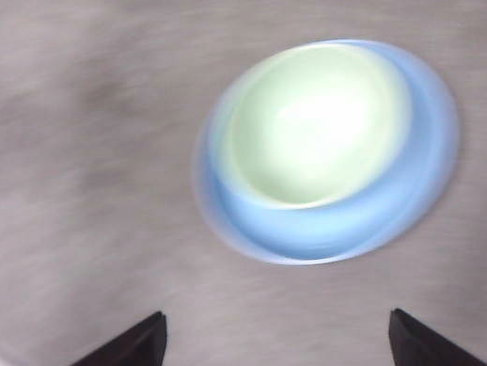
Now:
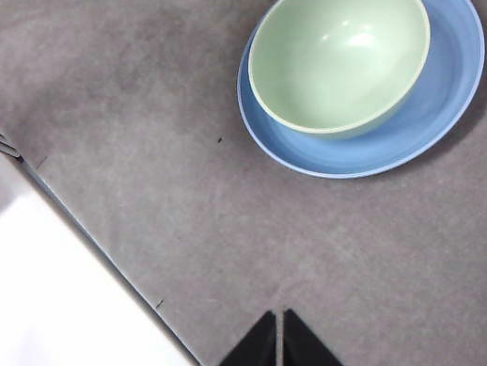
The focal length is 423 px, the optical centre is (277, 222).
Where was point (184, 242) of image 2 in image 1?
[57, 300]
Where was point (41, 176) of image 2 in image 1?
out of view
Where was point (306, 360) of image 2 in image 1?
on the gripper
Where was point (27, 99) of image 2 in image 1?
out of view
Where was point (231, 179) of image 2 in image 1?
[89, 229]
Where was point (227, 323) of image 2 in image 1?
hidden
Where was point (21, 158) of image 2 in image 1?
out of view
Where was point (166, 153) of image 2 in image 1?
[24, 226]
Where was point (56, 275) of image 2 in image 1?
out of view
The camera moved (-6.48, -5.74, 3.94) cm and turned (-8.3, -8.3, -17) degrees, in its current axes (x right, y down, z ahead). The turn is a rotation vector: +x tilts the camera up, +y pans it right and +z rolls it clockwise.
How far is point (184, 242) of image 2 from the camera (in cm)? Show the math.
Same point in image 1: (57, 300)
Lens distortion: small
Corrected for the turn = (57, 300) rotated by (8.3, 8.3, 17) degrees = (127, 182)
Shift in y = 182 - 242 = -60 px
Pixels from centre = 182 - 222 = -40 px
Depth = (focal length * move down - pixels from centre * move ahead) / shift = (423 * (-5.74) - (-40) * 3.94) / (-60) = (-2428.02 - (-157.6)) / (-60) = -2270.42 / (-60) = 37.8 cm
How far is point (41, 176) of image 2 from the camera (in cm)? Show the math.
Same point in image 1: out of view, so can't triangulate
Depth by eye ~ 45.3 cm
